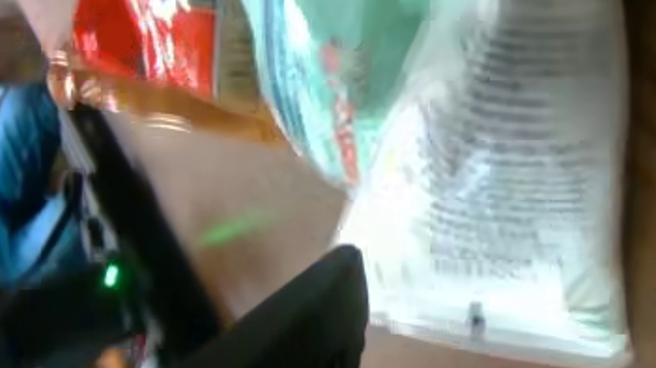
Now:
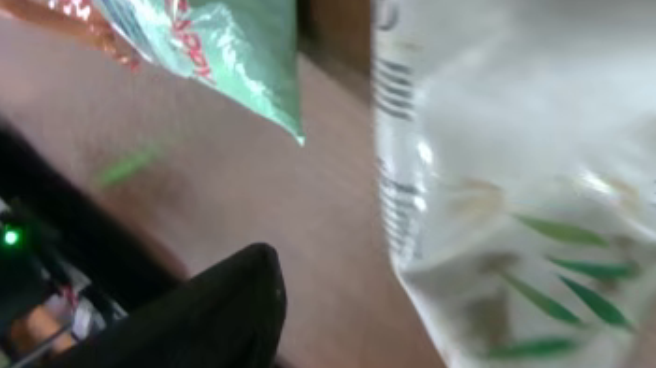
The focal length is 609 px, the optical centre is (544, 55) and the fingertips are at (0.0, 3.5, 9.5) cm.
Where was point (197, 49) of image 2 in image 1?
[351, 156]
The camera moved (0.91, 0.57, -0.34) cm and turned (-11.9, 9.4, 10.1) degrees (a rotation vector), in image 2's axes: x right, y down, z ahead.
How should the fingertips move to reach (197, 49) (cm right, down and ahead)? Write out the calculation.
Match in image 1: (351, 156)
Lens distortion: too large to triangulate
Estimated depth ≈ 16.0 cm
Right of the camera = (x − centre x) × depth / focal length = (197 − 544) × 16.0 / 609 = -9.1 cm
Down from the camera = (y − centre y) × depth / focal length = (49 − 55) × 16.0 / 609 = -0.2 cm
From the fingertips = (right, down, depth) − fingertips = (-9.1, -0.2, 16.0) − (0.0, 3.5, 9.5) = (-9.1, -3.7, 6.5) cm
If I closed now, would that point be between the fingertips? no
